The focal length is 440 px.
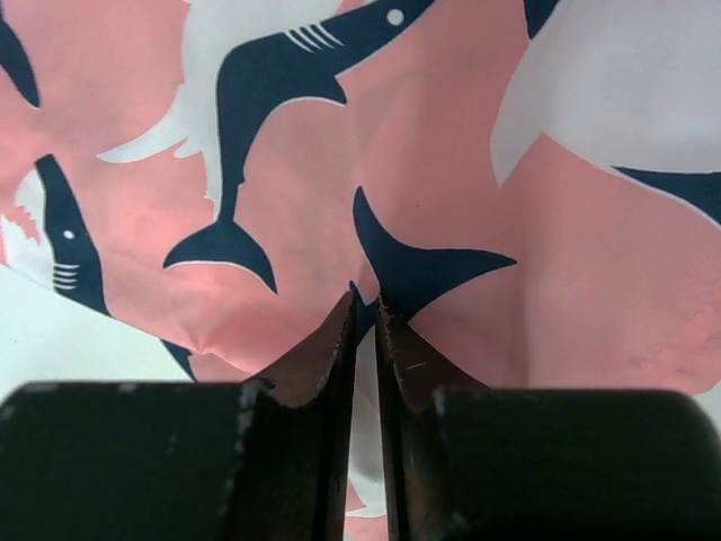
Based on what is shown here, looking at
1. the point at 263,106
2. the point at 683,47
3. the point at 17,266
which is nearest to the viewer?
the point at 683,47

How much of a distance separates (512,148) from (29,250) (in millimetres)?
217

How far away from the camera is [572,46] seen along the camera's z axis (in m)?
0.132

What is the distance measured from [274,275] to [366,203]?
5.1 centimetres

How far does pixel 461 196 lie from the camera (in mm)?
155

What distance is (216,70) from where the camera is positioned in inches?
6.23

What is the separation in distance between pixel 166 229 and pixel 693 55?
0.191 m

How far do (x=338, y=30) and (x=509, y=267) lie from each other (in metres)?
0.099

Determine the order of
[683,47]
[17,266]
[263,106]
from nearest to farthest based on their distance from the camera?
[683,47] → [263,106] → [17,266]

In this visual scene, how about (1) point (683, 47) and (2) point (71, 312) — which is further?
(2) point (71, 312)

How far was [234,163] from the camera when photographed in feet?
0.556

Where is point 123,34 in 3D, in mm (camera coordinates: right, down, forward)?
(-87, -86, 160)

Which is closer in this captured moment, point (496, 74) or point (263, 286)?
point (496, 74)

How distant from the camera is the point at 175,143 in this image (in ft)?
0.570

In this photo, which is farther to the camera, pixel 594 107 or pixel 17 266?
pixel 17 266

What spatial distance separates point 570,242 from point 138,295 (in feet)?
0.597

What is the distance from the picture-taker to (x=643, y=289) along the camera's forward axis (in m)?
0.148

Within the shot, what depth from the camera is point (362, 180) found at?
0.158 metres

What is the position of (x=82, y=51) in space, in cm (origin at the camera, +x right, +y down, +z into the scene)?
(-10.6, -8.3, 16.6)

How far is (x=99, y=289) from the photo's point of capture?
0.206 metres

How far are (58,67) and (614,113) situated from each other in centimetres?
20.2

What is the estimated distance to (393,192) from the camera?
157 mm

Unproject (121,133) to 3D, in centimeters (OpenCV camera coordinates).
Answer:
(-9.8, -5.6, 17.8)
